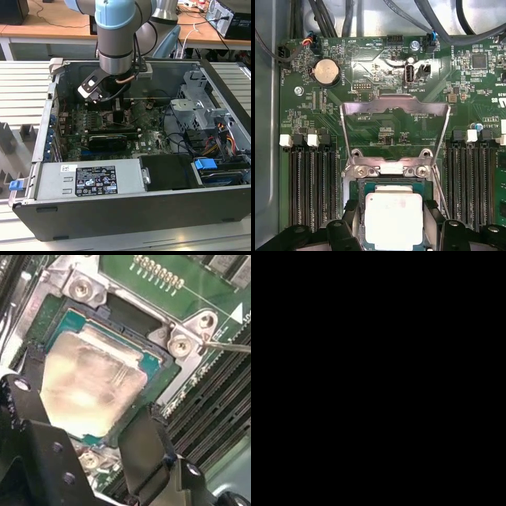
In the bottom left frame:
3D dist the point at (231,427) to the point at (31,414) ... 4.5 inches
the point at (231,427) depth (from camera) ... 7.1 inches
estimated depth of the point at (112,273) ... 5.4 inches
the point at (145,317) z distance from camera ... 5.7 inches
the point at (222,362) to the point at (137,487) dist ... 2.7 inches
the point at (38,493) distance from viewpoint ... 2.8 inches
